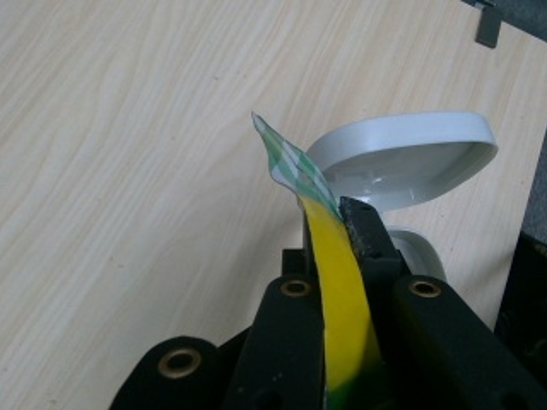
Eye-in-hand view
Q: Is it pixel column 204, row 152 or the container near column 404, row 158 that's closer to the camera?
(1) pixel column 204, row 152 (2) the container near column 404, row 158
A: 2
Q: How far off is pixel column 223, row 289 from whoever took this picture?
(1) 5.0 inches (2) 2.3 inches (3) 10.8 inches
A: 3
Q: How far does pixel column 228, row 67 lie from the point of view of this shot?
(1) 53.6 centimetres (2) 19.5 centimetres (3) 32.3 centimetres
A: 3
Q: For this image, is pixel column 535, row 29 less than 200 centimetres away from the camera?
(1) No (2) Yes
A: 2
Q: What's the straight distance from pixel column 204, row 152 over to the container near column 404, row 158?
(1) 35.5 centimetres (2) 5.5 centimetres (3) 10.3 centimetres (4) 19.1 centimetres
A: 4
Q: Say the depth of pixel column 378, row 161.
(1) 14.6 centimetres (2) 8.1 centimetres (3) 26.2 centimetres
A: 1
